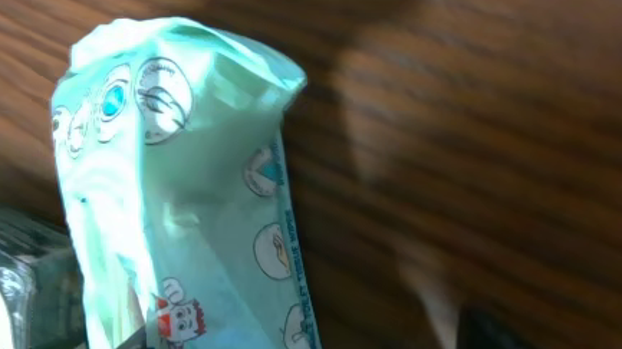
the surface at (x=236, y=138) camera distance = 8.8 centimeters.
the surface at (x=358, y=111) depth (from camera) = 10.3 centimeters.
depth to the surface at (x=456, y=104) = 9.6 centimeters.
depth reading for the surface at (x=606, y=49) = 8.5 centimeters.
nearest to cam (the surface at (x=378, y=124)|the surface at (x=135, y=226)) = The surface at (x=135, y=226).
